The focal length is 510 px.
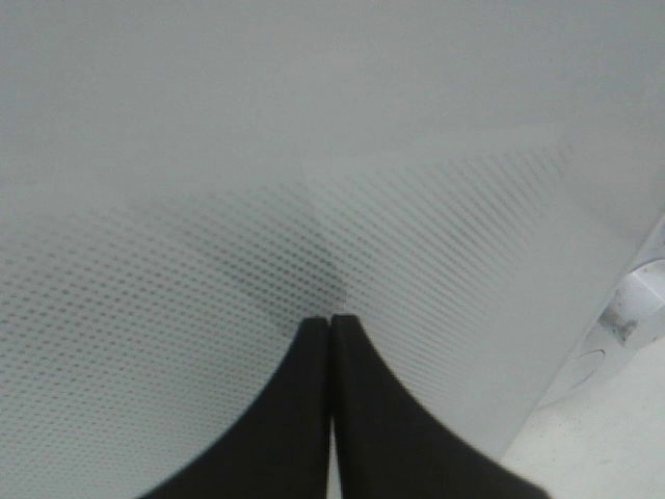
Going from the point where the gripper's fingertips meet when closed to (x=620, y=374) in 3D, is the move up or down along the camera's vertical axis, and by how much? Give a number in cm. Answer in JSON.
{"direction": "down", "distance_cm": 6.0}

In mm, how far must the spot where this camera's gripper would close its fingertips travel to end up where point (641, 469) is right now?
252

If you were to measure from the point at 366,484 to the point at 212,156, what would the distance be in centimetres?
6.6

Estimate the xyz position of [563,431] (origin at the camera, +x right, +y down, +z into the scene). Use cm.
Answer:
(13.3, 11.7, 29.6)

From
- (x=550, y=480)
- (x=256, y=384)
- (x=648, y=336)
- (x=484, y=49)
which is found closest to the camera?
(x=484, y=49)

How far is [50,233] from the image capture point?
9.6cm

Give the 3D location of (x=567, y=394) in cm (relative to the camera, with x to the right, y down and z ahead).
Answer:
(13.9, 9.8, 30.3)

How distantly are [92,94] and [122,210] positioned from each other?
23 millimetres

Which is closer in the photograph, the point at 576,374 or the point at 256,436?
the point at 256,436

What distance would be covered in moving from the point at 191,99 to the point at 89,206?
0.090ft

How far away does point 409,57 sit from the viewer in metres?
0.109

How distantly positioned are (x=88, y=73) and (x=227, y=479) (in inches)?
2.62

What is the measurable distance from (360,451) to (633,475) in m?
0.282

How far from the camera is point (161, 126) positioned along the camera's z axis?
0.094 m

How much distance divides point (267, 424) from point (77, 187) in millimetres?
54

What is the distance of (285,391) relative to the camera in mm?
85

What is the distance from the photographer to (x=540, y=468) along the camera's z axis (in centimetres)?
28.1

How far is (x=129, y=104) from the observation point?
0.297 ft

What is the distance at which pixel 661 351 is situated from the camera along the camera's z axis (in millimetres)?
334

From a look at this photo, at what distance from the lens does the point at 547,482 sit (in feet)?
0.905

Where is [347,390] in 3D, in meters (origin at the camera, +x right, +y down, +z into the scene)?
(0.003, 0.027, 0.085)

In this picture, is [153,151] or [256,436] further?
[153,151]

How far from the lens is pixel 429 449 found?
0.067 metres

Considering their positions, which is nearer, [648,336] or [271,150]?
[271,150]

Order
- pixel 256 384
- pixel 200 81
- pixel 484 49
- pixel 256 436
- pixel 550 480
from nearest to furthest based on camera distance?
pixel 256 436, pixel 200 81, pixel 484 49, pixel 256 384, pixel 550 480

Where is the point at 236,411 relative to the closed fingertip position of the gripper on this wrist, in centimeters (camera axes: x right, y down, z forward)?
(-2.6, 1.9, 2.2)

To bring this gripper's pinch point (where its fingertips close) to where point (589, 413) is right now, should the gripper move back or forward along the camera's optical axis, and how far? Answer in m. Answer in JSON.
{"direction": "forward", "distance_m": 0.183}
